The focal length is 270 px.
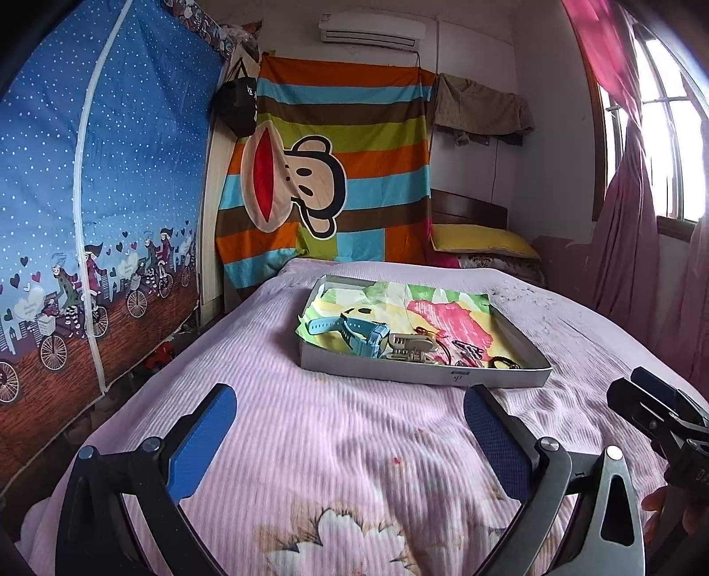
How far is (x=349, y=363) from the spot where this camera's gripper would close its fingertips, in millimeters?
157

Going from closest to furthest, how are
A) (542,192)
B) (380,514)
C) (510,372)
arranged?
1. (380,514)
2. (510,372)
3. (542,192)

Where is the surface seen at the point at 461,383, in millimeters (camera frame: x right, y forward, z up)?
(133, 300, -89)

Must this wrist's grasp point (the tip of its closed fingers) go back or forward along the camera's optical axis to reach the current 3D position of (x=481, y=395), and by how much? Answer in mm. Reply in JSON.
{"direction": "back", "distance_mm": 35}

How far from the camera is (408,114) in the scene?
1501 millimetres

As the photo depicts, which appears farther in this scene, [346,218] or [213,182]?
[346,218]

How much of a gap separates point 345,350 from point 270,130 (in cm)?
156.7

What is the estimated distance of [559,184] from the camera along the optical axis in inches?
45.60

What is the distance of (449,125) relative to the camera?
4.877 feet

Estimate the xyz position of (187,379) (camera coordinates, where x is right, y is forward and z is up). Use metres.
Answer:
(-0.153, 0.217, -0.067)

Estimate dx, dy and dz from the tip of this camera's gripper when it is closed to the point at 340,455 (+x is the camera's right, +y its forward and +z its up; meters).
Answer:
(-0.007, 0.057, -0.077)

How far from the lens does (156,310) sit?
0.82 meters

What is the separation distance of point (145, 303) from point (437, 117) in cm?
198.9

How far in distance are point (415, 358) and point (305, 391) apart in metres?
0.13

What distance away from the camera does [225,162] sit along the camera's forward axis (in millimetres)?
1241

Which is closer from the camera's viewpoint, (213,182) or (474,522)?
(474,522)

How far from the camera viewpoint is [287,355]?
0.30m

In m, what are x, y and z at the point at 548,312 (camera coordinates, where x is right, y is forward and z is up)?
(0.460, 0.511, -0.007)

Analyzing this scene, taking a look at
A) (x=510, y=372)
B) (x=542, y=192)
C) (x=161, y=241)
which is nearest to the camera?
(x=510, y=372)

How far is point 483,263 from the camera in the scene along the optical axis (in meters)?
1.32

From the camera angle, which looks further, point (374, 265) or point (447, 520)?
point (374, 265)

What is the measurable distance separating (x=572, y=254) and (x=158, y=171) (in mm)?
1913

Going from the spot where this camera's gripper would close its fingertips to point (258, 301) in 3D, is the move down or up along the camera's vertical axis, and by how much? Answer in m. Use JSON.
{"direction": "up", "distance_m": 0.050}

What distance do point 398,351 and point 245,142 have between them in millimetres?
1568

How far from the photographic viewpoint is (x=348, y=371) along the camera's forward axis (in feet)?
0.96

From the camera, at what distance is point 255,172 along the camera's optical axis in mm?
1344

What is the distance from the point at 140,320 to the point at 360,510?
934mm
